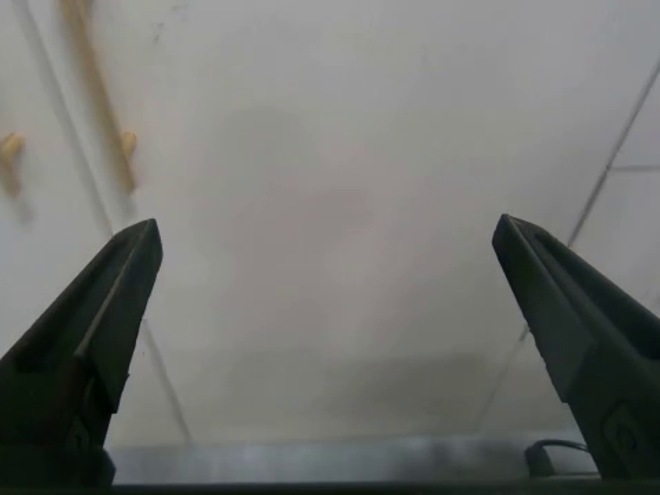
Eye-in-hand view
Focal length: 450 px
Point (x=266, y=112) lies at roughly 28.3 centimetres from the camera.
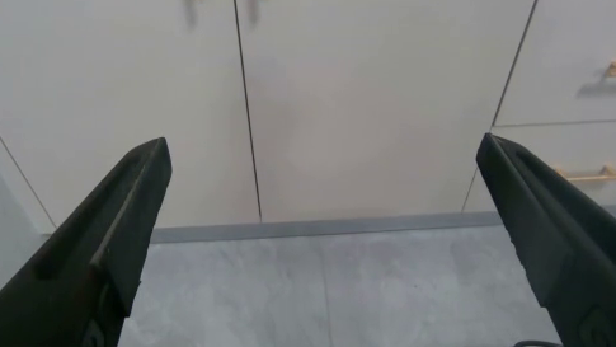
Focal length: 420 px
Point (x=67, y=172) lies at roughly 70.0 centimetres from the camera.
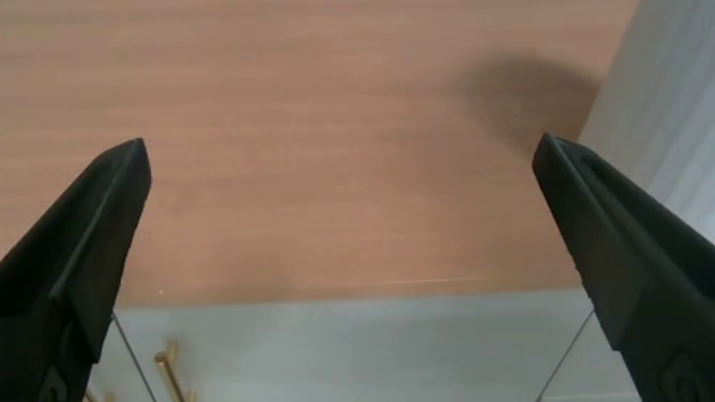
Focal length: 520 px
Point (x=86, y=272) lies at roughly 8.4 centimetres from the camera.
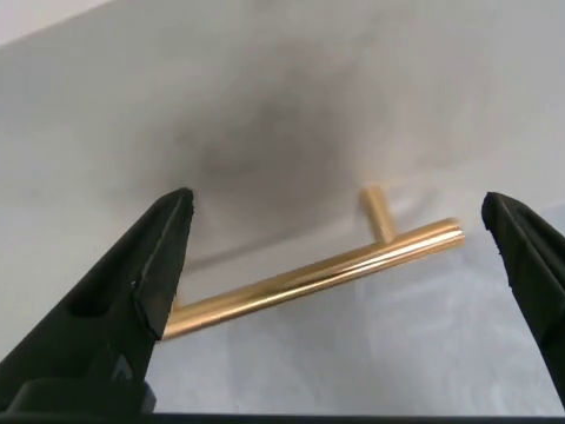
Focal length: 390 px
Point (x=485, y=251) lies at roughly 54.1 centimetres from the camera.
